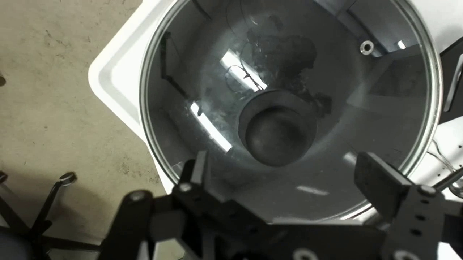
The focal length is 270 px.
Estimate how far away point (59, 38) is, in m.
1.10
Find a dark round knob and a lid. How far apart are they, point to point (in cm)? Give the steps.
Dark round knob: at (279, 135), depth ≈ 18.0 cm
Lid: at (290, 84), depth ≈ 29.7 cm
Offset in the image plane ≈ 6.5 cm
Depth offset = 29.7 − 18.0 = 11.7 cm
Straight-line distance = √(offset in the image plane² + depth offset²) = √(6.5² + 11.7²) = 13.4 cm
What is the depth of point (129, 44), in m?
0.32
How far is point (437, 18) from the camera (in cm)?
26.4
